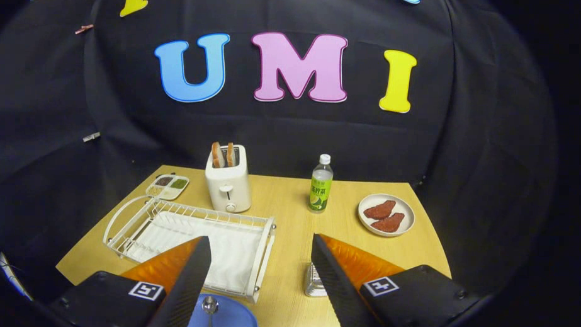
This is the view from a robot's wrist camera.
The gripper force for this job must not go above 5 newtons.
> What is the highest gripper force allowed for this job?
5 newtons
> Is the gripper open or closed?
The gripper is open.
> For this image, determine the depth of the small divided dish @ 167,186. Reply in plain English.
Roughly 683 mm from the viewpoint.
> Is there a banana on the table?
No, there isn't
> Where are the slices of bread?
In the white toaster
